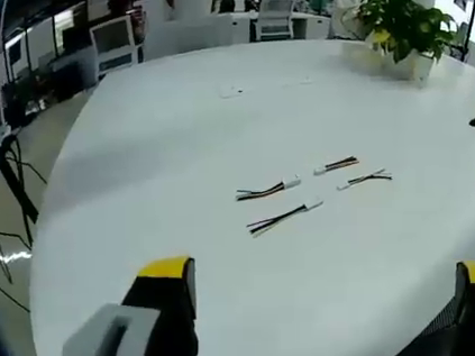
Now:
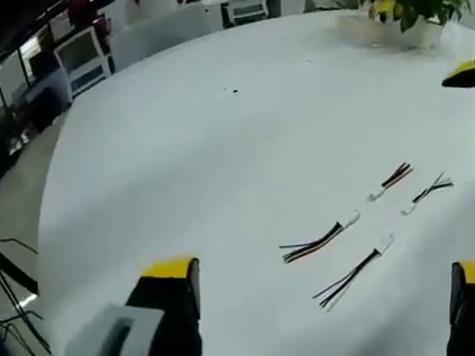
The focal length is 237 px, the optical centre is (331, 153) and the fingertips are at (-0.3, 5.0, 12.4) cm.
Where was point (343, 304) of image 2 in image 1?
[266, 235]
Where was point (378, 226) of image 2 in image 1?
[313, 192]
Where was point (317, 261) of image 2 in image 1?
[258, 203]
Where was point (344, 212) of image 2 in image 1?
[290, 178]
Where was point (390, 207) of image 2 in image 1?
[327, 182]
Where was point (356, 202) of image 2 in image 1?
[301, 172]
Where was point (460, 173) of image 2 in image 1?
[401, 172]
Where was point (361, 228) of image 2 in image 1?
[299, 190]
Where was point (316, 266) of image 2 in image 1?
[256, 206]
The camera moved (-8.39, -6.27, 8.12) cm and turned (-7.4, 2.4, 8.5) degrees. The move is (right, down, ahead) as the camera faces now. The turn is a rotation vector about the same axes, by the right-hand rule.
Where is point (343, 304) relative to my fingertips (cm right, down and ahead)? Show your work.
In image 1: (266, 235)
Lens distortion: too large to triangulate
Depth by eye ≈ 17.9 cm
Right of the camera ≈ 1.1 cm
Down from the camera ≈ 13.4 cm
From the fingertips = (right, down, depth) − fingertips = (1.1, 13.4, 17.9) − (-0.3, 5.0, 12.4) = (1.4, 8.4, 5.5) cm
Would closing now pinch that exact spot? no
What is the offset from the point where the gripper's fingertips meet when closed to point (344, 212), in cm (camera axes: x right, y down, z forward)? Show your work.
In image 1: (290, 178)
Lens distortion: small
Without the rotation = (290, 178) rotated by (7.4, -2.4, -8.5) degrees = (282, 154)
Disparity in x = 282 − 344 = -62 px
Pixels from centre = 282 − 331 = -49 px
Depth = (focal length × move right − pixels from centre × move ahead) / disparity = (237 × (-8.39) − (-49) × 8.12) / (-62) = (-1988.43 − (-397.88)) / (-62) = -1590.55 / (-62) = 25.7 cm
Right of the camera ≈ 1.4 cm
Down from the camera ≈ 6.6 cm
From the fingertips = (right, down, depth) − fingertips = (1.4, 6.6, 25.7) − (-0.3, 5.0, 12.4) = (1.7, 1.6, 13.3) cm
Would closing now pinch that exact spot? no
